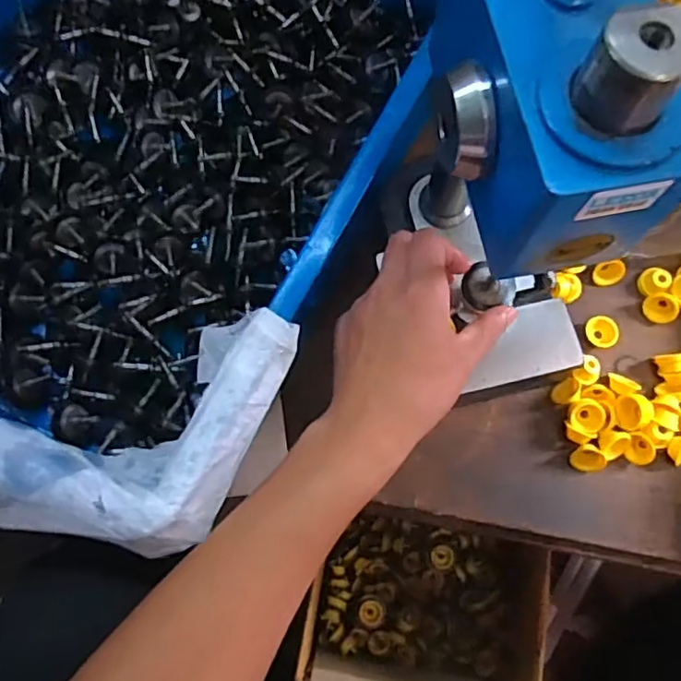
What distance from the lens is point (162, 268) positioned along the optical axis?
1.514ft

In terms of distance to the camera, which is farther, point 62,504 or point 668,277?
point 668,277

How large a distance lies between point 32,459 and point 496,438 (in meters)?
0.312

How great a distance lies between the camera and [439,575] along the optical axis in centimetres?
72.1

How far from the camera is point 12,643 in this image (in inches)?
14.92

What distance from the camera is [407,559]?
0.724 m

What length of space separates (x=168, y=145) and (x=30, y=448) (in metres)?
0.273

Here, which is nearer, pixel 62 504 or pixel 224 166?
pixel 62 504

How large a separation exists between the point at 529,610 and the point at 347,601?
0.199m

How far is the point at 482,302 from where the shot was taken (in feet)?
1.294

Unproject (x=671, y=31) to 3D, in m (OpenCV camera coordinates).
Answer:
(0.103, -0.096, 0.193)

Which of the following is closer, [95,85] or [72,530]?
[72,530]

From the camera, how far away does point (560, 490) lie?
457mm

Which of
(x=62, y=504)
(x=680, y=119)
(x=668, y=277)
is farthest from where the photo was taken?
(x=668, y=277)

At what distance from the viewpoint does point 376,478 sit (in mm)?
328

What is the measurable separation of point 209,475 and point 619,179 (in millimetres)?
240

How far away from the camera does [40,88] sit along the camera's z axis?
1.639 ft

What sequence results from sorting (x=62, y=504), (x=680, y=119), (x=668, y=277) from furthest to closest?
(x=668, y=277) > (x=62, y=504) > (x=680, y=119)

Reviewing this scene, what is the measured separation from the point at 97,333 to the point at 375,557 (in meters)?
0.434

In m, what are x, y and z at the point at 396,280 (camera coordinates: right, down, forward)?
(0.032, -0.035, 0.358)

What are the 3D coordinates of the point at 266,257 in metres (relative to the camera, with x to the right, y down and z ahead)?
(-0.057, -0.063, 0.472)

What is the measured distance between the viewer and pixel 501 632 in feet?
2.328

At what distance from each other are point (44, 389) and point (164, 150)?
205 millimetres
